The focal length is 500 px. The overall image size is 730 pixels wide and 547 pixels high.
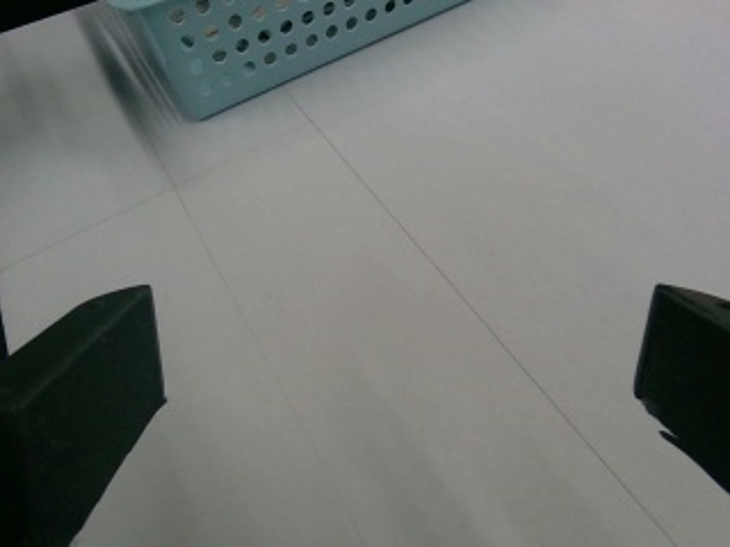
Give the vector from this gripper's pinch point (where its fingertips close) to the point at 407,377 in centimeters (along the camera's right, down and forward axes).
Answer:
(1.3, 3.8, 10.2)

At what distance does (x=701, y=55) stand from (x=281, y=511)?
1.158 feet

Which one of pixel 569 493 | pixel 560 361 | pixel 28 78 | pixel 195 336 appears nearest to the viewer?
pixel 569 493

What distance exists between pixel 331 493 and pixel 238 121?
229 mm

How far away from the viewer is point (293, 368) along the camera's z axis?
0.22 m

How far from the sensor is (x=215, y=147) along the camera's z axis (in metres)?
0.30

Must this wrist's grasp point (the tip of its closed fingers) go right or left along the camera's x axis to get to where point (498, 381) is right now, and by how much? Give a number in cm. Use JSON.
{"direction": "right", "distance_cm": 5.1}

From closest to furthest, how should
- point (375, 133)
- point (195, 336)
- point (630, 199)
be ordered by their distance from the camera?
point (195, 336) < point (630, 199) < point (375, 133)

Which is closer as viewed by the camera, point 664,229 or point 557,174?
point 664,229

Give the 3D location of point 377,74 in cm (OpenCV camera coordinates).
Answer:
(0.8, -13.2, 32.7)

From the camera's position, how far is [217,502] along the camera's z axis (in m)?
0.19

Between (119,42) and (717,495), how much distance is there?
0.45m

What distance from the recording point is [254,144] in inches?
11.82

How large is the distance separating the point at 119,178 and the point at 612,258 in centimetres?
27.6

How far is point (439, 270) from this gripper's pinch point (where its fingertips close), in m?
0.13

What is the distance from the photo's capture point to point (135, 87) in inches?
13.42

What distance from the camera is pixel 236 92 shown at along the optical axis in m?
0.31

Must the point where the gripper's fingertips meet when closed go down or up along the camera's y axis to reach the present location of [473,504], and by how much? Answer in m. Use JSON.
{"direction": "down", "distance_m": 0.080}

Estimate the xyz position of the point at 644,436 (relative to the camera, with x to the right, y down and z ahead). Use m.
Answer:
(0.108, 0.063, 0.194)

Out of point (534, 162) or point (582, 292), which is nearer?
point (582, 292)

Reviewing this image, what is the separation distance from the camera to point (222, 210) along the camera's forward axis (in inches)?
10.79

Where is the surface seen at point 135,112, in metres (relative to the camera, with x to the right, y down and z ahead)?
(-0.154, -0.108, 0.326)

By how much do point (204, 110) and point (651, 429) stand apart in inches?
11.49

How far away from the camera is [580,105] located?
296mm

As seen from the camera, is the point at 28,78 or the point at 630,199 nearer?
the point at 630,199

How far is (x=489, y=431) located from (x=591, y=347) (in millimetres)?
59

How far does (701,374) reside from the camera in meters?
0.08
